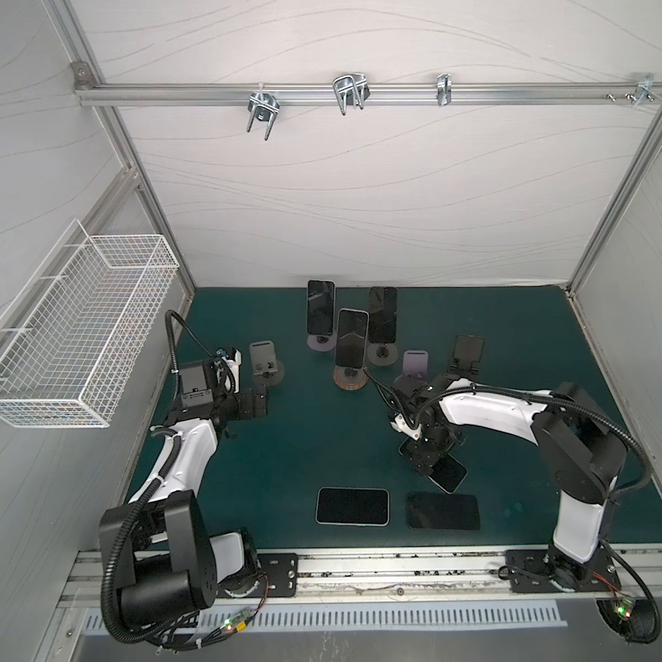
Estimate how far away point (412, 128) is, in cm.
90.5
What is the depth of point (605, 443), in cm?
51.3
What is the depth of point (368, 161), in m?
0.953
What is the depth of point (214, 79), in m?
0.833
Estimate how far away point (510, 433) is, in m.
0.573
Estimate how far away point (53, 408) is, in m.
0.563
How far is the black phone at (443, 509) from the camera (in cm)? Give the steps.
Opposite edges: (407, 509), (479, 509)
True size ≈ 14.9 cm
Size in the image = 479 - 407 = 72 px
Focal length ≈ 400 px
Depth = focal length · true size / size in the image = 400 · 14.9 / 72 = 82.8 cm
